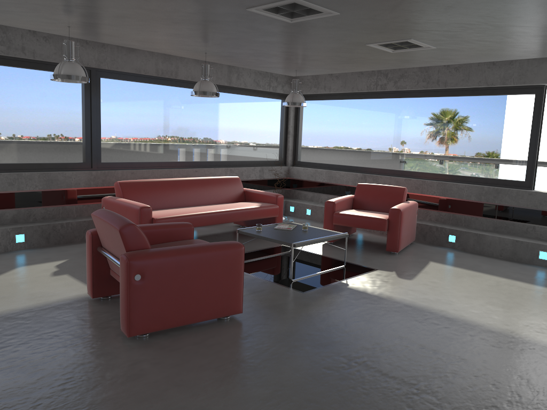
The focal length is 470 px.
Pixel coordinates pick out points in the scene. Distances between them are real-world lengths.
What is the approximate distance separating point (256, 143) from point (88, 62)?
3.67m

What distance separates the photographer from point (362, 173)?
347 inches

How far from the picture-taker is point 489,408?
9.50 ft

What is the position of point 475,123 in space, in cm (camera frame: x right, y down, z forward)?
(317, -128, 744)

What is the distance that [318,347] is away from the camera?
363 cm

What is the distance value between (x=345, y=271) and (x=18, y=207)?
4395mm

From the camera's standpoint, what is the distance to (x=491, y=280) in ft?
18.5

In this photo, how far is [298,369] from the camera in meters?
3.27

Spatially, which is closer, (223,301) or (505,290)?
(223,301)

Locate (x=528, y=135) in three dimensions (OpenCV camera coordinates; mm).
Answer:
(3720, -1019, 6924)

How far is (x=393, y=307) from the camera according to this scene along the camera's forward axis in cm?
458

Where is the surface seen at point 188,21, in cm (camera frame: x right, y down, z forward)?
(-82, -176, 454)

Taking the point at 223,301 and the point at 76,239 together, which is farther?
the point at 76,239

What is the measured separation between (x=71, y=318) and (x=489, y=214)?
5993mm

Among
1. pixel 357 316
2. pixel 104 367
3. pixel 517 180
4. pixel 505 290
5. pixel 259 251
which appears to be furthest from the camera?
pixel 517 180

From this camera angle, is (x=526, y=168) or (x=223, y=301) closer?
(x=223, y=301)

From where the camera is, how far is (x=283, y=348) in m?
3.59

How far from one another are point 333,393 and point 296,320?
47.0 inches

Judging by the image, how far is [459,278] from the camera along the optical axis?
223 inches

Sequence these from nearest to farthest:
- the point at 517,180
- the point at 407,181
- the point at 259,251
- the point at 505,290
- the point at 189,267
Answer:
the point at 189,267
the point at 505,290
the point at 259,251
the point at 517,180
the point at 407,181

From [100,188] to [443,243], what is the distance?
209 inches

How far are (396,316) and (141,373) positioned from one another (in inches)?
92.2

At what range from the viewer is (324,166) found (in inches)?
375
